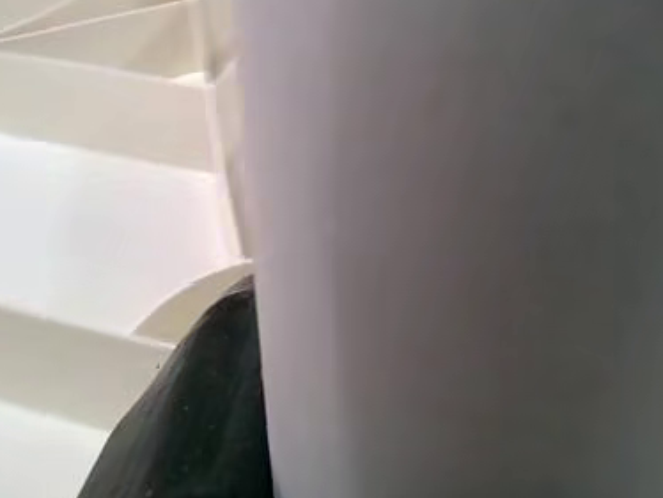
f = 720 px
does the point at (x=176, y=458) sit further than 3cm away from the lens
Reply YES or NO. YES
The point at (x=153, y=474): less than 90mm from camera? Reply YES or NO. YES
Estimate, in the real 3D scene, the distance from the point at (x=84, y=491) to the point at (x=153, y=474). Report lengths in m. Somewhere around 0.009m.
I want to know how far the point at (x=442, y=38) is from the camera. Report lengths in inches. Somewhere near 1.8in.
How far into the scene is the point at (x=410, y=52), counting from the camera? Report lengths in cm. Its depth is about 4.7cm.
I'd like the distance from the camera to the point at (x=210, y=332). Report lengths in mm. I'd say 71mm.
